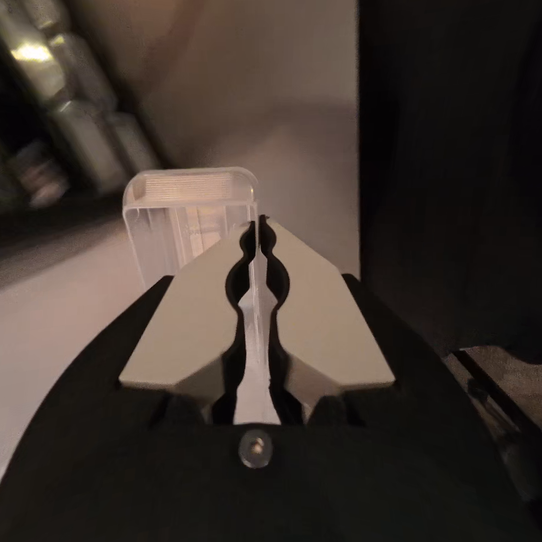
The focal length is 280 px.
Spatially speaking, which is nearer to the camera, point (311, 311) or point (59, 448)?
point (59, 448)

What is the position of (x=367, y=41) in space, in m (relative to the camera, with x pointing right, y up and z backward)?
(0.079, 0.189, -0.224)

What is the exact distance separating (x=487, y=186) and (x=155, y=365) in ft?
0.989

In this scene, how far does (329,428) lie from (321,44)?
272 mm

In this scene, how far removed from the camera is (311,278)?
0.094 m

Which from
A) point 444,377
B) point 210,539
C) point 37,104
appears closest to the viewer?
point 210,539

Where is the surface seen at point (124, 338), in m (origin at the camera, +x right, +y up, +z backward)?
(-0.038, -0.017, -0.073)

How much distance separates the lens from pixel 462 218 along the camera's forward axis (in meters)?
0.265

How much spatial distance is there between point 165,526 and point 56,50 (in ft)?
0.866

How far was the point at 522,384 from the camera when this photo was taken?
1.138 metres

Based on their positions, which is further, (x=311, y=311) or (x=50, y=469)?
(x=311, y=311)

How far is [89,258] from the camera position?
0.296m

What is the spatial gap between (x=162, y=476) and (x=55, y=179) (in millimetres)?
177

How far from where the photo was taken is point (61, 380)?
0.209ft

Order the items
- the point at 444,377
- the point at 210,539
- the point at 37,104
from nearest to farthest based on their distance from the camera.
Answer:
the point at 210,539 < the point at 444,377 < the point at 37,104

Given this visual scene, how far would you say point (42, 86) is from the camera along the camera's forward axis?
148 millimetres

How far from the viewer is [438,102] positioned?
23.5cm

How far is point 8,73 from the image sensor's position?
139 mm

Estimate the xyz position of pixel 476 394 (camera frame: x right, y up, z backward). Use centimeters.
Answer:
(73.6, -43.9, -110.1)

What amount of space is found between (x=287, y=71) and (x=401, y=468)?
0.881ft

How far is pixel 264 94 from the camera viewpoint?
23.5 centimetres
